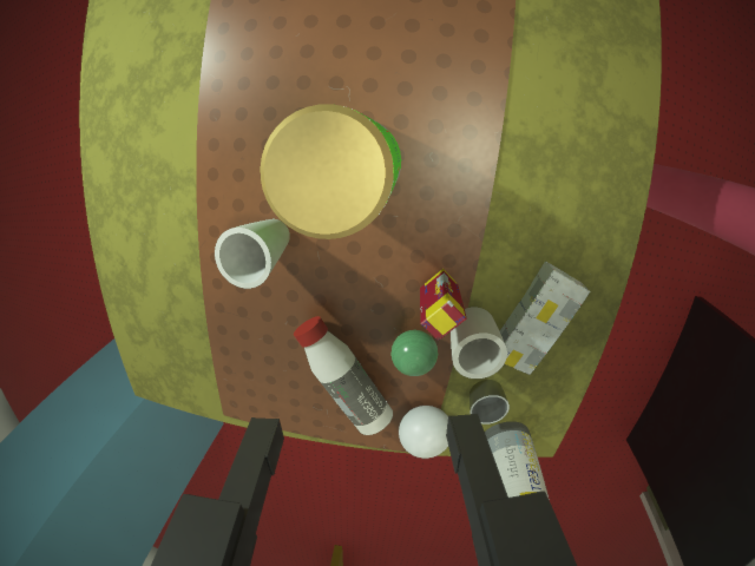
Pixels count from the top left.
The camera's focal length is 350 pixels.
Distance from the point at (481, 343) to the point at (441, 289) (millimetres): 89 millimeters
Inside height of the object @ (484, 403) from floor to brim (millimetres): 25 millimeters
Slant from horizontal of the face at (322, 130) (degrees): 0°
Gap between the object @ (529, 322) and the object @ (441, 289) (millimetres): 62 millimeters
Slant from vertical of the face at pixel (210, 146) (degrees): 90°
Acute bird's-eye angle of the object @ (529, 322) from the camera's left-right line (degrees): 66°
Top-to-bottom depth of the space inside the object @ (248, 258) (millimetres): 65 millimeters
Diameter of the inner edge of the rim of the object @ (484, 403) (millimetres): 37 millimeters
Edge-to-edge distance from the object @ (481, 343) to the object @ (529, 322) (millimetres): 5 millimeters
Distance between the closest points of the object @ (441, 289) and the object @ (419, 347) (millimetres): 24 millimeters
